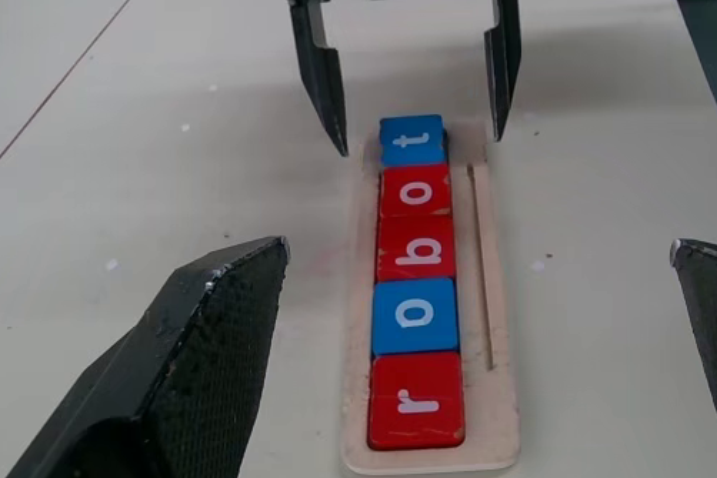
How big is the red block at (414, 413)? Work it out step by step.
Actual size ~ 3.1 cm
Opposite edges: (411, 354), (417, 446)
Size in pixels = sqrt((417 - 411)**2 + (446 - 354)**2) = 92 px
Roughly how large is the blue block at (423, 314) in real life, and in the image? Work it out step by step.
Actual size ~ 3.1 cm
Opposite edges: (374, 319), (456, 312)
Size in pixels = sqrt((456 - 374)**2 + (319 - 312)**2) = 82 px
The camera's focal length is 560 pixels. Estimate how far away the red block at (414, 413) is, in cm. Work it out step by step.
Distance from the camera = focal length * actual size / size in pixels = 560 * 3.1 / 92 = 18.9 cm
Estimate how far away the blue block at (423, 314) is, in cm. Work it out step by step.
Distance from the camera = focal length * actual size / size in pixels = 560 * 3.1 / 82 = 21.2 cm
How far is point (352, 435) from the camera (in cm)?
18.5
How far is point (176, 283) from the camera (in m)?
0.074
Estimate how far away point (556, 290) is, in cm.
22.1
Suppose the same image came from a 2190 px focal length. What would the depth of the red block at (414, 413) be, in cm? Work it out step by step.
Distance from the camera = focal length * actual size / size in pixels = 2190 * 3.1 / 92 = 73.8 cm
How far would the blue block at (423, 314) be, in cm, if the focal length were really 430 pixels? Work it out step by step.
Distance from the camera = focal length * actual size / size in pixels = 430 * 3.1 / 82 = 16.3 cm
